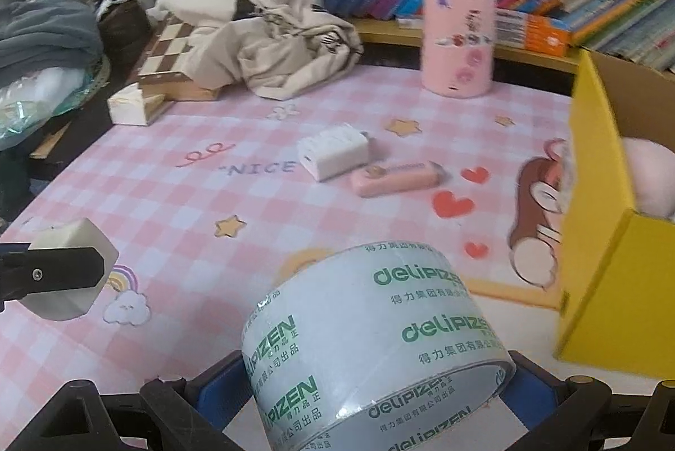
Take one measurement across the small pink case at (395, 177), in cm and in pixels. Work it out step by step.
Real size ≈ 7.9 cm
Edges: (350, 184), (444, 170)
Apparent size = √((444 - 350)² + (184 - 170)²) = 95 px
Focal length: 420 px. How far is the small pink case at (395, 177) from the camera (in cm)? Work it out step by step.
Depth = focal length · real size / apparent size = 420 · 7.9 / 95 = 34.9 cm
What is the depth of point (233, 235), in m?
0.32
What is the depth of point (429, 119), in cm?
42.6
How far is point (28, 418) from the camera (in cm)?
20.7
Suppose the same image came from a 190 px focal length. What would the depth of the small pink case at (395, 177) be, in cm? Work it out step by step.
Depth = focal length · real size / apparent size = 190 · 7.9 / 95 = 15.8 cm
